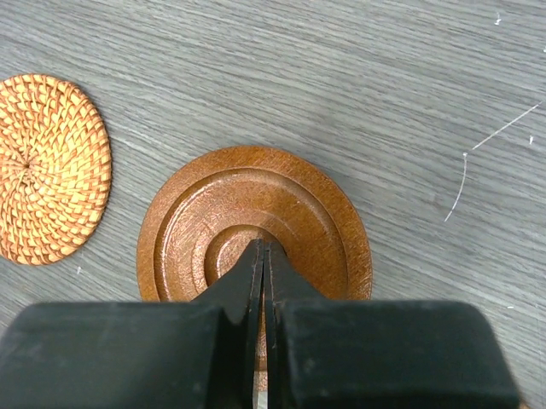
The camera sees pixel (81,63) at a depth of 7.1 inches.
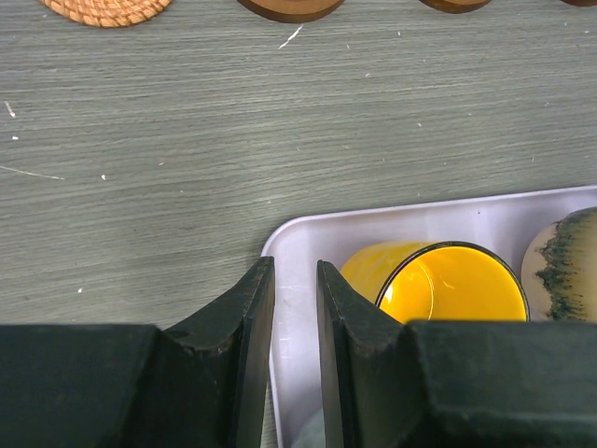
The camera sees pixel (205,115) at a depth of 9.6 inches.
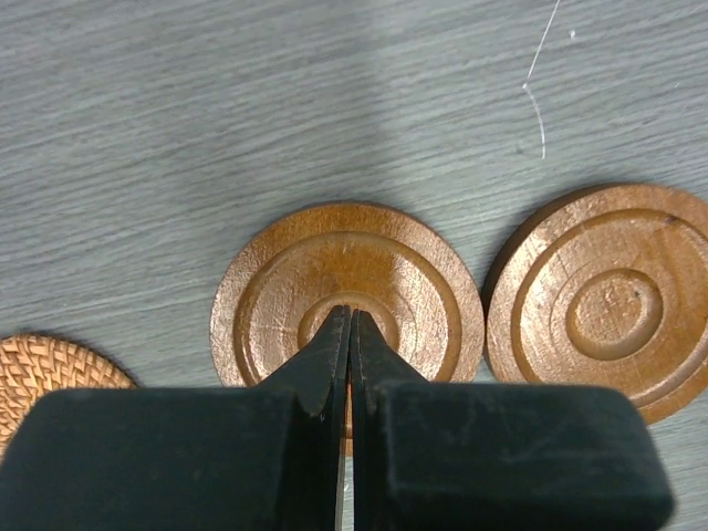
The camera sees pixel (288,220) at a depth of 6.2 inches.
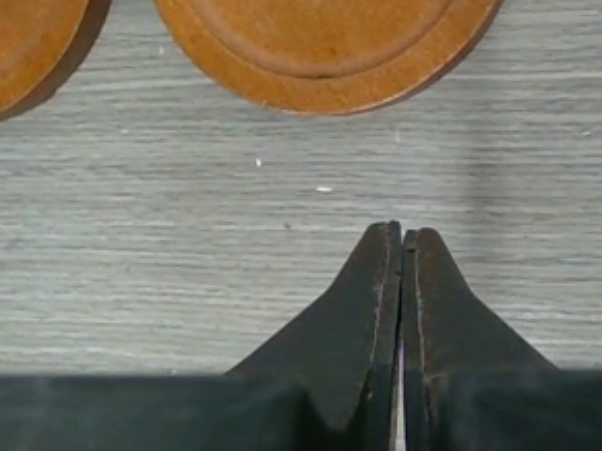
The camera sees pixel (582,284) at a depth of 8.5 inches.
